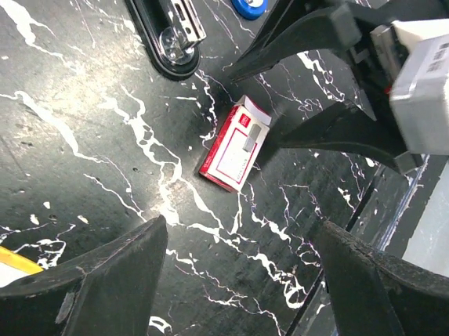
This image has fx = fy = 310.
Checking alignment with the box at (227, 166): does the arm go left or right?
Left
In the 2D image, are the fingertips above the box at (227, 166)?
No
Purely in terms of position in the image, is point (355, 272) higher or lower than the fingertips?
Lower
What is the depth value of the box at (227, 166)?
0.260 m
